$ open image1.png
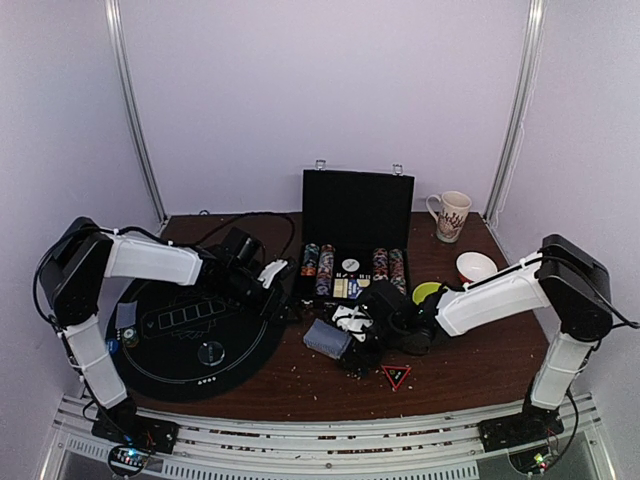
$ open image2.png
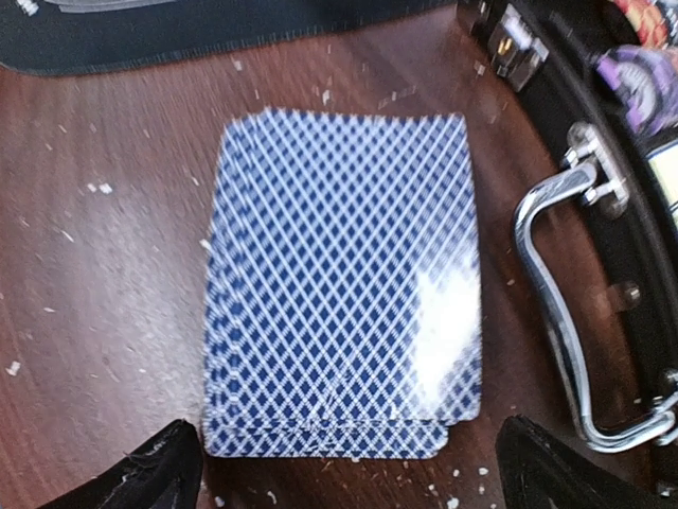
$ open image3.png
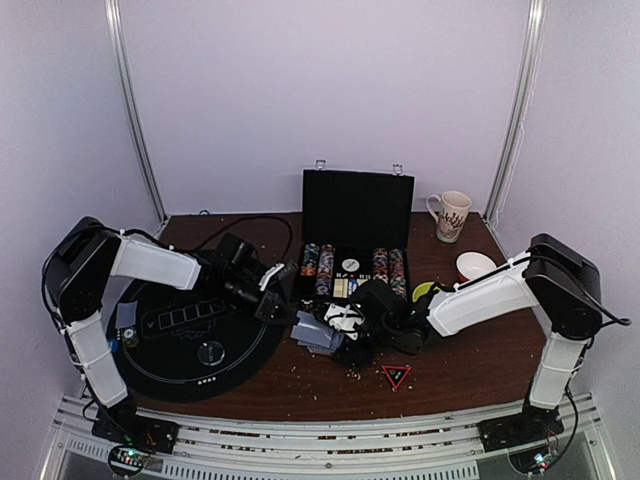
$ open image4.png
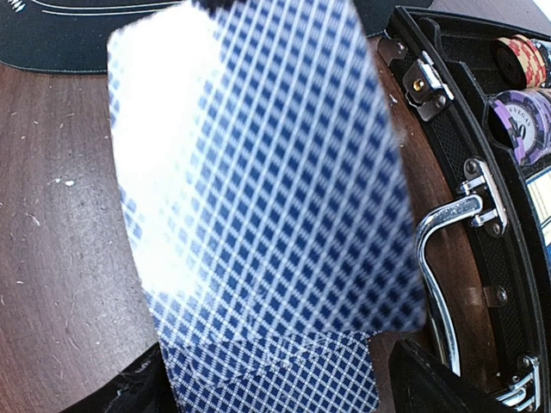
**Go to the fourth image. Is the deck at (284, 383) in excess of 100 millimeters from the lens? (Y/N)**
N

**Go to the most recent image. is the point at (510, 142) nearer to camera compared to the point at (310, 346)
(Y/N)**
N

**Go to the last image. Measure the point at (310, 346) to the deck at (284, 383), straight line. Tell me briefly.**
About 14 millimeters, straight-line.

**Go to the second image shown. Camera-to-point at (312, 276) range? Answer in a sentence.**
I'd estimate 88 millimeters.

